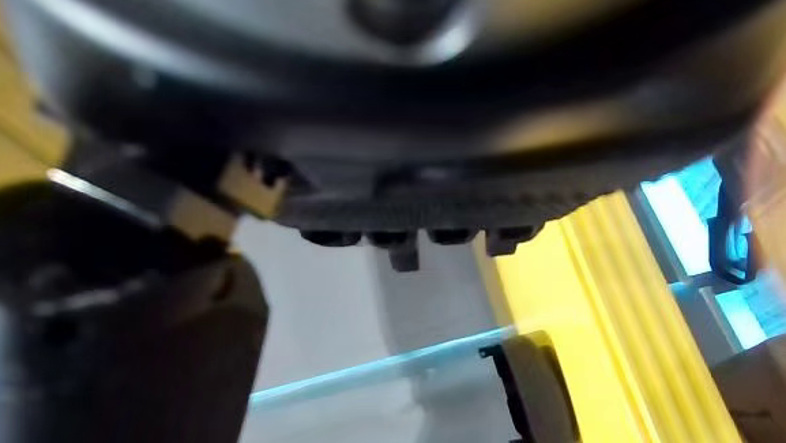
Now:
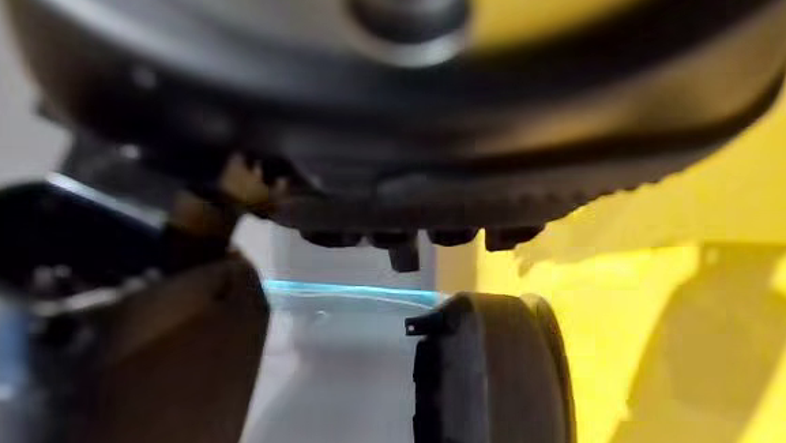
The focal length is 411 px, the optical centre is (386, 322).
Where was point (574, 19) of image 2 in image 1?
moved
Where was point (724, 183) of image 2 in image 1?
hidden
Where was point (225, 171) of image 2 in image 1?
on the gripper
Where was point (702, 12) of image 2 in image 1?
on the gripper
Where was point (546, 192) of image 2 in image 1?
on the gripper
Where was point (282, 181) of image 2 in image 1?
on the gripper
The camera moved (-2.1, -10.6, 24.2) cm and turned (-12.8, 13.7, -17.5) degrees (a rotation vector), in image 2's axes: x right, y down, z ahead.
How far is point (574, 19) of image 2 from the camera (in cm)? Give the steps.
Match in image 1: it moved, so can't triangulate
Depth by eye ≈ 4.3 cm
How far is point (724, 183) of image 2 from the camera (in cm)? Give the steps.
Match in image 1: hidden, so can't triangulate
Depth by eye ≈ 13.1 cm
